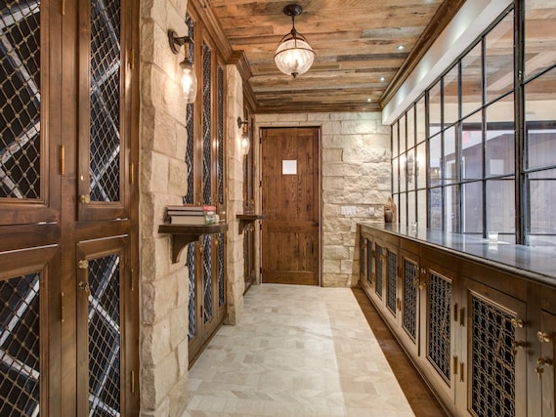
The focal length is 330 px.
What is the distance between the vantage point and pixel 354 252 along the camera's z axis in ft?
16.5

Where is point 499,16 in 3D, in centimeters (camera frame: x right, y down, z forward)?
(145, -126, 224)

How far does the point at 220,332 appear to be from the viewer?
3144 mm

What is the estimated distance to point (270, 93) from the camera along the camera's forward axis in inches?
180

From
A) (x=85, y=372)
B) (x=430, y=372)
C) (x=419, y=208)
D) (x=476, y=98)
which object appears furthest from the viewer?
(x=419, y=208)

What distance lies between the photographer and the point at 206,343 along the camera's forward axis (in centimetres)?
281

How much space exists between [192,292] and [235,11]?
7.39 ft

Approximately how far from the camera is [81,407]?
3.95 ft

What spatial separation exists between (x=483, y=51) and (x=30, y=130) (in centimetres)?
286

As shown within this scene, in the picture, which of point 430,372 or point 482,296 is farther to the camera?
point 430,372

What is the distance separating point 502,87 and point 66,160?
259 centimetres

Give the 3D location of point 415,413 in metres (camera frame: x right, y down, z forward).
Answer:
(0.80, 1.20, 1.98)

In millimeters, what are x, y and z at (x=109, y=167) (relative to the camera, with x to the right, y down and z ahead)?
(-740, -181, 1434)

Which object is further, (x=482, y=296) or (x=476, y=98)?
(x=476, y=98)

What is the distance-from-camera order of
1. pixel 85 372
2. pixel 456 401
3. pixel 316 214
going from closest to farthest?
pixel 85 372 → pixel 456 401 → pixel 316 214

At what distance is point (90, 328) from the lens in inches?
50.6

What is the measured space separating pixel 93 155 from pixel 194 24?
171 cm

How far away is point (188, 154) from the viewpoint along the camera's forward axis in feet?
7.73

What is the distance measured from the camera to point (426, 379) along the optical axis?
2249mm

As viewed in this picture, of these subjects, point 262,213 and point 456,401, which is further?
point 262,213

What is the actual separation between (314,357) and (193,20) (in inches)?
109

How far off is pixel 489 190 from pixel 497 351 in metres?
1.38

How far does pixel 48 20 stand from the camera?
1059 mm
